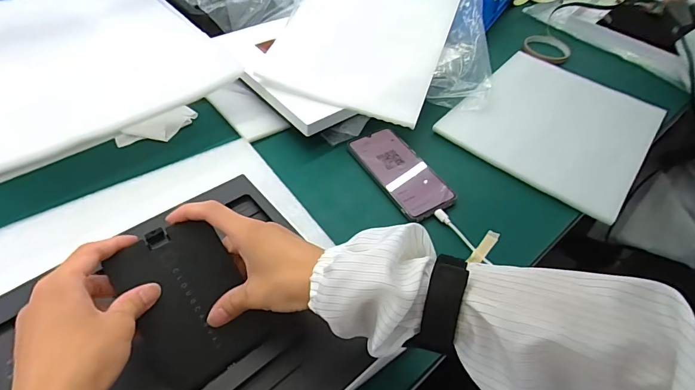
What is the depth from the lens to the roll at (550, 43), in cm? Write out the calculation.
Edges: (524, 40), (570, 56)
Actual span across the line of sight ~ 9.1 cm
Apparent span = sqrt((570 - 524)**2 + (56 - 40)**2) = 49 px
Focal length ~ 410 px
Distance = focal length * actual span / apparent span = 410 * 9.1 / 49 = 76.1 cm
